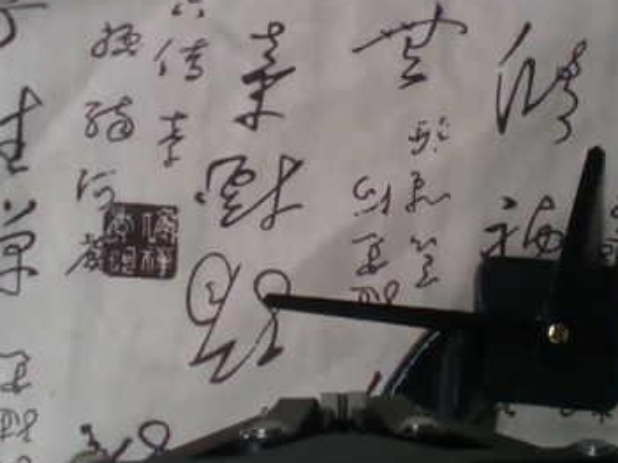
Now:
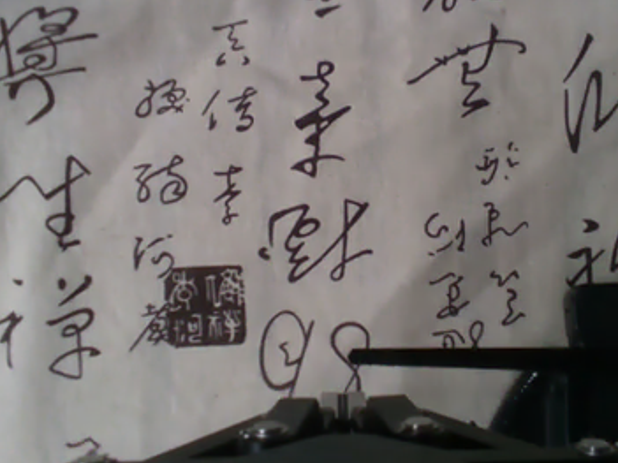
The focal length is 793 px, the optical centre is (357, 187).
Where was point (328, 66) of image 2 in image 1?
[278, 26]
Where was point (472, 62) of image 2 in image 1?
[415, 38]
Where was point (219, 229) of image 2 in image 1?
[160, 170]
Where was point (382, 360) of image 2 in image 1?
[301, 307]
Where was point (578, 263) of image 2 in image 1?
[493, 236]
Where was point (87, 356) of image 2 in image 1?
[25, 275]
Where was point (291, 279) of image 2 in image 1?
[223, 224]
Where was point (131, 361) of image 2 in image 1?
[66, 284]
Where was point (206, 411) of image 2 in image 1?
[132, 337]
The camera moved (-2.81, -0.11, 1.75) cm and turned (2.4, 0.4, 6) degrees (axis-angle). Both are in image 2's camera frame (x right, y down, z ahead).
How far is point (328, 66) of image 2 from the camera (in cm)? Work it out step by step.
In image 1: (278, 26)
Lens distortion: small
Corrected for the turn = (278, 26) rotated by (-2.4, -0.4, -6) degrees = (258, 69)
Parallax in x = 258 − 328 = -70 px
Pixels from centre = 258 − 357 = -99 px
Depth = (focal length × move right − pixels from centre × move ahead) / parallax = (793 × (-2.81) − (-99) × 1.75) / (-70) = (-2228.33 − (-173.25)) / (-70) = -2055.08 / (-70) = 29.4 cm
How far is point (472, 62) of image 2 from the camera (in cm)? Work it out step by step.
In image 1: (415, 38)
Lens distortion: small
Corrected for the turn = (415, 38) rotated by (-2.4, -0.4, -6) degrees = (395, 67)
Parallax in x = 395 − 472 = -77 px
Pixels from centre = 395 − 357 = 38 px
Depth = (focal length × move right − pixels from centre × move ahead) / parallax = (793 × (-2.81) − 38 × 1.75) / (-77) = (-2228.33 − 66.5) / (-77) = -2294.83 / (-77) = 29.8 cm
